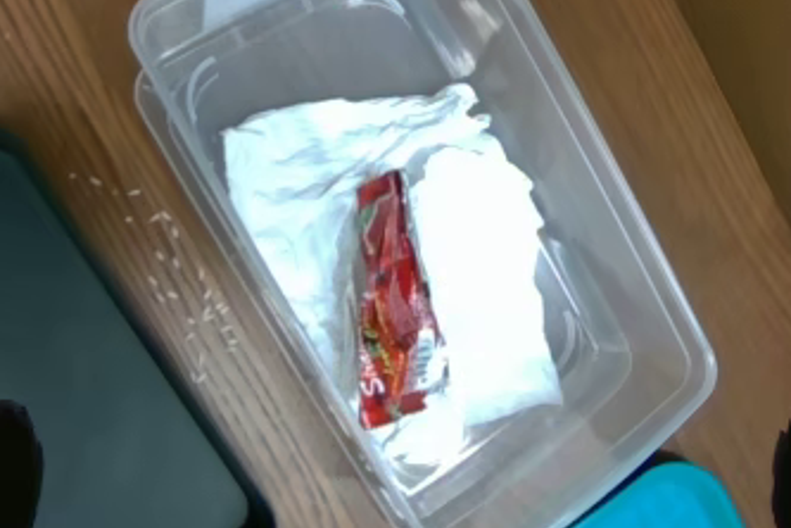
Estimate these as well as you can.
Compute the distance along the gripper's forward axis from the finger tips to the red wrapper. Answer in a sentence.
The approach depth from the fingertips to the red wrapper is about 26.5 centimeters.
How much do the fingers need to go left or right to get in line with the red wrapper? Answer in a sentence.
The lateral shift required before the jaws line up with the red wrapper is 0.7 centimeters left.
